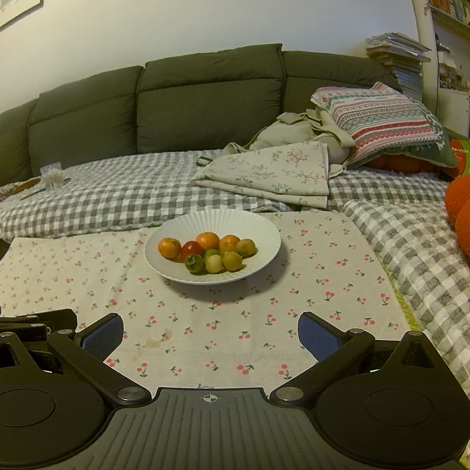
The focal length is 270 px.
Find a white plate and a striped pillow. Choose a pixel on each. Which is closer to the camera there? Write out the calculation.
White plate: at (243, 224), depth ≈ 47.7 cm
Striped pillow: at (380, 118), depth ≈ 54.7 cm
Comparison: 47.7 < 54.7
Closer to the camera: white plate
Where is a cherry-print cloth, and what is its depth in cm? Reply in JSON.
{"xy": [225, 335], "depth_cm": 31.2}
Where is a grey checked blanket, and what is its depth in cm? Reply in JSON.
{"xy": [420, 247], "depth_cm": 30.5}
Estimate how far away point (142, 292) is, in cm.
39.8
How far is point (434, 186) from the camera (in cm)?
52.6
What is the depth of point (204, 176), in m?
0.585
